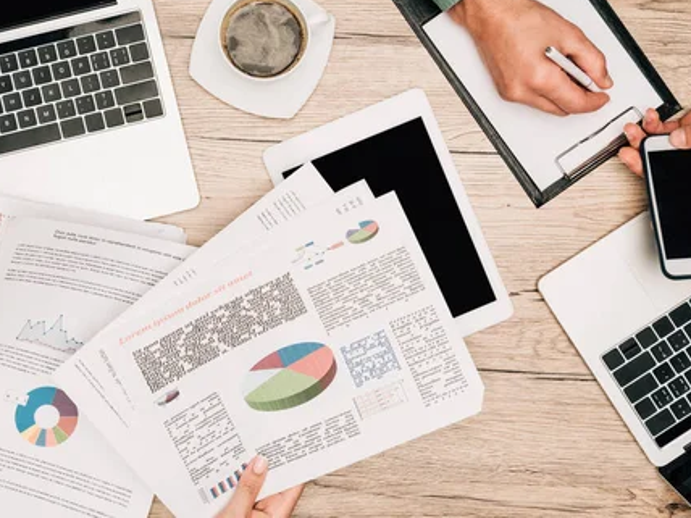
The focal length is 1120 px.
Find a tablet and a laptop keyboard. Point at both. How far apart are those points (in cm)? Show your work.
Tablet: pixel (420, 192), depth ≈ 104.7 cm
Laptop keyboard: pixel (13, 97), depth ≈ 104.3 cm
Gap across the image ≈ 39.1 cm
Depth gap = 104.7 − 104.3 = 0.4 cm
Straight-line distance = √(gap across the image² + depth gap²) = √(39.1² + 0.4²) = 39.1 cm
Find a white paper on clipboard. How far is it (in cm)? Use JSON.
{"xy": [527, 120], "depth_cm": 105.6}
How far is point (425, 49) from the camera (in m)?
1.061
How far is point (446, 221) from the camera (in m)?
1.049
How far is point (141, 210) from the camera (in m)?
1.049
